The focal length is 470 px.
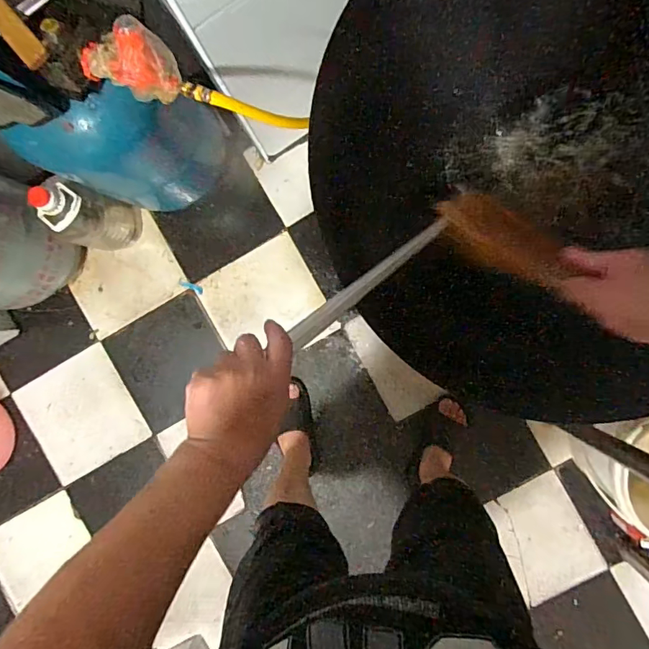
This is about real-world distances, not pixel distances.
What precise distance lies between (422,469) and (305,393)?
0.367 meters

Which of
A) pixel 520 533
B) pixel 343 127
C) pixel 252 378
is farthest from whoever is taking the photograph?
pixel 520 533

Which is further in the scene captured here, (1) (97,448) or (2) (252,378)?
(1) (97,448)

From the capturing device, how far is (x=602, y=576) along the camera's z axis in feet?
3.934

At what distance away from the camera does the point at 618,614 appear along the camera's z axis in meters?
1.196

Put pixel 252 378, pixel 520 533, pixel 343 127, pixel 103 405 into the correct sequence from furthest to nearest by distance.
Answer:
pixel 103 405, pixel 520 533, pixel 343 127, pixel 252 378

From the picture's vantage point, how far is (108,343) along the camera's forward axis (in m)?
1.330

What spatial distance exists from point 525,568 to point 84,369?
4.287ft

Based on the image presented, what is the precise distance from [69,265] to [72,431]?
0.472 m

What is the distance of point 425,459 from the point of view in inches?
47.67

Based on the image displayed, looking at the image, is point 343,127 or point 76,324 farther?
point 76,324

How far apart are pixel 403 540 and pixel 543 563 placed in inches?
26.80

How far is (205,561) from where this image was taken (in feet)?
4.182

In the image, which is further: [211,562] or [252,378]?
[211,562]

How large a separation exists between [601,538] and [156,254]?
54.97 inches

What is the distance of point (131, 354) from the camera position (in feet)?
4.393

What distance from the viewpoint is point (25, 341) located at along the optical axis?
136.0 cm

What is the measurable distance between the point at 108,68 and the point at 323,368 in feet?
2.883

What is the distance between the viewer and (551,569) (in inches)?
47.98

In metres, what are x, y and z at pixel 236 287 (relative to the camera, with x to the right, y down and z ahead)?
(-0.235, -0.099, 1.272)

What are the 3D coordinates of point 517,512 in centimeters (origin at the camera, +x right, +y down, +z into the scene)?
(51.0, 49.4, 123.8)

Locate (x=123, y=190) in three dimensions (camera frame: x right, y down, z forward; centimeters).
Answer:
(-47.4, -31.6, 111.6)

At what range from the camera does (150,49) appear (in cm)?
62.1
